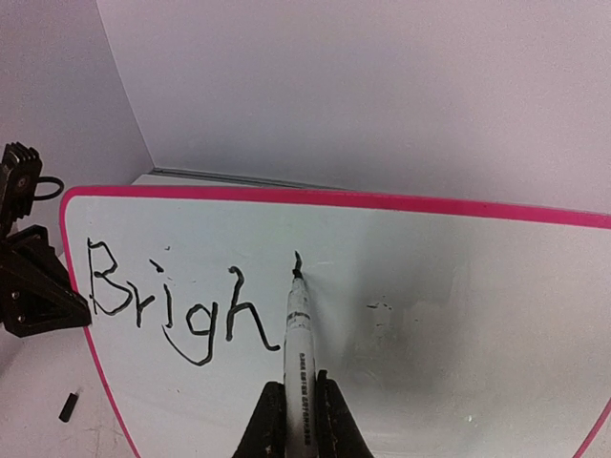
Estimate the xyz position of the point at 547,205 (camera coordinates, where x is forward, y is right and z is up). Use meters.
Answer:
(0.443, 0.418, 0.042)

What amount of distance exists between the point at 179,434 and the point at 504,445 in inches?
8.53

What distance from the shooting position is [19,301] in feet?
0.579

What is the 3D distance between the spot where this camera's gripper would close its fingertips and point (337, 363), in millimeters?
51

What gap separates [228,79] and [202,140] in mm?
178

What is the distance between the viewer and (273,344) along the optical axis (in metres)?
0.149

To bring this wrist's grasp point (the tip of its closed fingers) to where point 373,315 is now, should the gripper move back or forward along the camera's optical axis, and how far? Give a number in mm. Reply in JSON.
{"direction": "forward", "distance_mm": 36}

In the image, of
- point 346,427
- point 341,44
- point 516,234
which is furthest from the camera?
point 341,44

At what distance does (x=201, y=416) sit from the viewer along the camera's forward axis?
184mm

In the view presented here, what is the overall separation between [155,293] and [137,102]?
0.697 metres

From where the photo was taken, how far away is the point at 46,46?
1.487 ft

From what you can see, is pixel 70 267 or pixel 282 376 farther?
pixel 70 267

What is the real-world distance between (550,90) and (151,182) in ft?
2.635

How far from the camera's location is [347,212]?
0.401 ft

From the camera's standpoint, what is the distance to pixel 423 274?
4.71 inches

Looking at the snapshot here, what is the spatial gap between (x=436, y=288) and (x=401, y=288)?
1.4 cm

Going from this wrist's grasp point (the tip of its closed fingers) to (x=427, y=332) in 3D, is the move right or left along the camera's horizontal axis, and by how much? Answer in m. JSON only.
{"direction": "right", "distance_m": 0.051}

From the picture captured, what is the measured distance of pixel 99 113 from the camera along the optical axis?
63.3 centimetres

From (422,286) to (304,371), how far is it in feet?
0.195

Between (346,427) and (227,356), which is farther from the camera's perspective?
(227,356)

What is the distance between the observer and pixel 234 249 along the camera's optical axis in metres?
0.142

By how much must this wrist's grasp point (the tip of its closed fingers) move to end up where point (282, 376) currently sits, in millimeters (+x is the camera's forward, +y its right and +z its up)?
(59, -10, -21)

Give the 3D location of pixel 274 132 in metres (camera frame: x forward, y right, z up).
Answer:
(0.593, -0.044, 0.183)

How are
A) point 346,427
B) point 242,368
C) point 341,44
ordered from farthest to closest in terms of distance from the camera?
point 341,44 → point 242,368 → point 346,427

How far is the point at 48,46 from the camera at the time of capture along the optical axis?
17.99 inches

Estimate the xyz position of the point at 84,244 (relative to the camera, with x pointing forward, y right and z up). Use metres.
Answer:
(0.176, -0.133, -0.009)
